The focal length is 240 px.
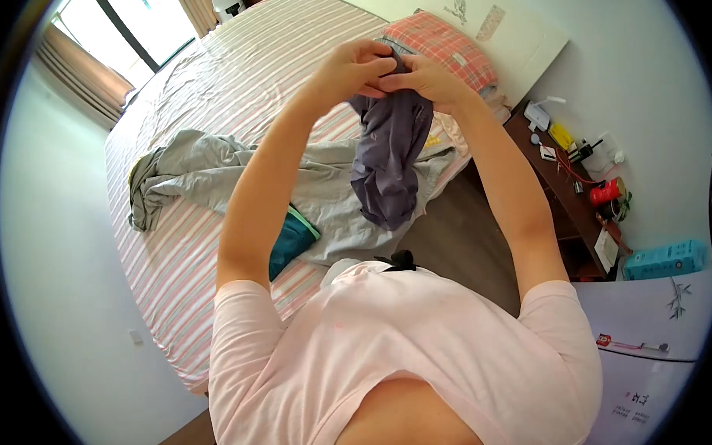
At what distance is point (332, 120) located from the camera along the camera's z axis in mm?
953

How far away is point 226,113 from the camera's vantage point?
0.994 metres

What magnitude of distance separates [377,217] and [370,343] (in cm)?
63.4

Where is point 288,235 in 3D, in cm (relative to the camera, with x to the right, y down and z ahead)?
(-23.1, 4.6, 79.9)

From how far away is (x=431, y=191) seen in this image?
90.0 cm

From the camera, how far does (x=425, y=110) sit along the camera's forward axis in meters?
0.294

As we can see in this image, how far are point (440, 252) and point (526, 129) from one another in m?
0.839

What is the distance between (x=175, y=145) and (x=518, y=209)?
124.6cm

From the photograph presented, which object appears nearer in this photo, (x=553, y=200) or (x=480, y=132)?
(x=480, y=132)

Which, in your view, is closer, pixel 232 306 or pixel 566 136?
pixel 232 306

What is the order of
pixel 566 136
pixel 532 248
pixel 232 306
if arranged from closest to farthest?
pixel 232 306
pixel 532 248
pixel 566 136

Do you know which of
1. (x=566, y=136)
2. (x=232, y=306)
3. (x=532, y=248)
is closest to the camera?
(x=232, y=306)

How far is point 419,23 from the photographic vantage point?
2.576ft

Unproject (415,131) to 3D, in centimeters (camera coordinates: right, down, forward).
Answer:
(9.2, -14.1, 34.6)

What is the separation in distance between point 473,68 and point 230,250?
1.045 metres

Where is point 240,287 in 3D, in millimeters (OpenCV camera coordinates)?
(-124, 71, 231)

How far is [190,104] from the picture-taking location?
3.402ft

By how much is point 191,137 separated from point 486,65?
1368 millimetres

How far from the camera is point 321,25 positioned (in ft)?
3.521

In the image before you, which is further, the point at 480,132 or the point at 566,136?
the point at 566,136

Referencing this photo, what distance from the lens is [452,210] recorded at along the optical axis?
4.462 feet

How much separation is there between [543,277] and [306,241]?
73.1cm

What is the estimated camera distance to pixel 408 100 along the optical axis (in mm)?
281
